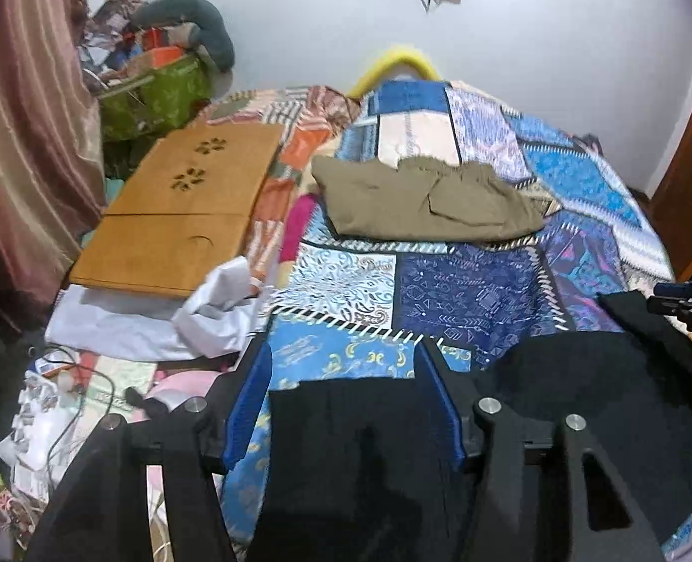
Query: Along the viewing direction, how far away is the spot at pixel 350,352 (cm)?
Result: 26.4 cm
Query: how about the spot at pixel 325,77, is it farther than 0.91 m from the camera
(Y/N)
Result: Y
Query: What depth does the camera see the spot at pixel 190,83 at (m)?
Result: 1.097 m
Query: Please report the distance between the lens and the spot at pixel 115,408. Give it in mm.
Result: 349 mm
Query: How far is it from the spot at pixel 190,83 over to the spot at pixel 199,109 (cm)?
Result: 40.5 cm
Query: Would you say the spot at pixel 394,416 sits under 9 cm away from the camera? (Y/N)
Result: N
